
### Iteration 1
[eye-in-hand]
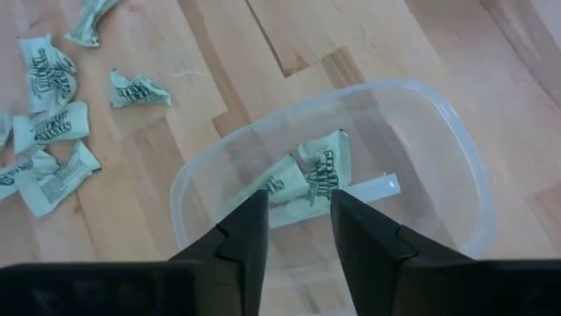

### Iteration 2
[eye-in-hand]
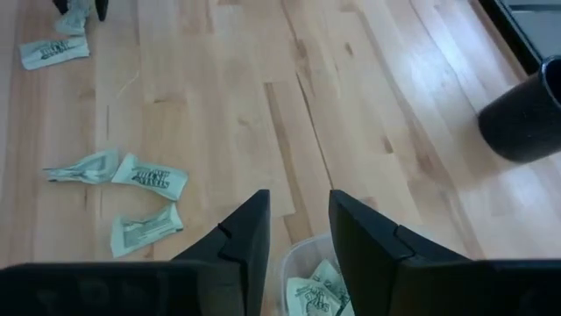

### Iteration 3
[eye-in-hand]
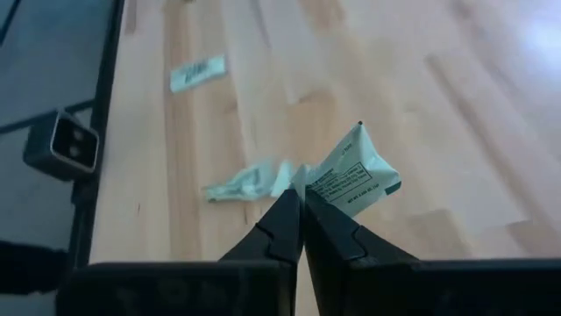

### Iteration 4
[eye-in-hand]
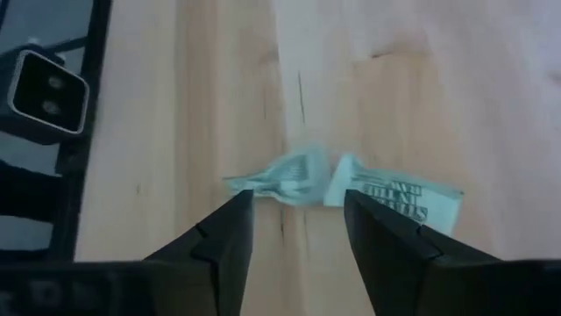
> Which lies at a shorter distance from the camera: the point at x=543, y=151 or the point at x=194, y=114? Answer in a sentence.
The point at x=543, y=151 sits closer.
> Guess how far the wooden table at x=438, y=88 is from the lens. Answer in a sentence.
It's roughly 16 cm from the lens.
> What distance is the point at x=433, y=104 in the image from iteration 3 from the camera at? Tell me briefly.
Looks like 23 cm.
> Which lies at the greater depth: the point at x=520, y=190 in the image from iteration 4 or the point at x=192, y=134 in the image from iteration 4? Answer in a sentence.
That's the point at x=192, y=134 in the image from iteration 4.
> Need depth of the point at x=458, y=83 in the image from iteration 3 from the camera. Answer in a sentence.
I'd estimate 24 cm.
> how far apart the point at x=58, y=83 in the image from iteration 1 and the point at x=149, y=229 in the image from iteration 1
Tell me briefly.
Best guess: 13 cm.
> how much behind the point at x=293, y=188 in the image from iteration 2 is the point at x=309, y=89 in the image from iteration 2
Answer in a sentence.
The point at x=309, y=89 in the image from iteration 2 is 5 cm farther back.
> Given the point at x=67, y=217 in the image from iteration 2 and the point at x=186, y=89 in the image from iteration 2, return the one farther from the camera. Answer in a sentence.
The more distant is the point at x=186, y=89 in the image from iteration 2.
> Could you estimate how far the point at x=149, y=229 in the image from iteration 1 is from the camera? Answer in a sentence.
Its depth is about 20 cm.
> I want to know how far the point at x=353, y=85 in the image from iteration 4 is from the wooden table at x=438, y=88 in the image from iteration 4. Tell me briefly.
Somewhere around 5 cm.
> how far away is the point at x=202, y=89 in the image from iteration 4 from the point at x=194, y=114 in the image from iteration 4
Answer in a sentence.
My estimate is 2 cm.
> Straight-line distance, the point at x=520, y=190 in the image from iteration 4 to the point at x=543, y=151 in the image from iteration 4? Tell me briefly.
Around 2 cm.
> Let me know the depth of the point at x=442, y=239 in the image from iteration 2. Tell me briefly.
29 cm from the camera.
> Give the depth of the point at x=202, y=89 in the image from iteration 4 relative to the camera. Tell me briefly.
Estimated at 19 cm.
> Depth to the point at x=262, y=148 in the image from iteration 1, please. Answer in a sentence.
That's 19 cm.
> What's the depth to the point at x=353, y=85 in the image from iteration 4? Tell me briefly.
About 17 cm from the camera.
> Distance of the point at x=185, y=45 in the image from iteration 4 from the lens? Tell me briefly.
21 cm.
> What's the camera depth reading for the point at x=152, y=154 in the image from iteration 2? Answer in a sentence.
The camera is 28 cm from the point at x=152, y=154 in the image from iteration 2.
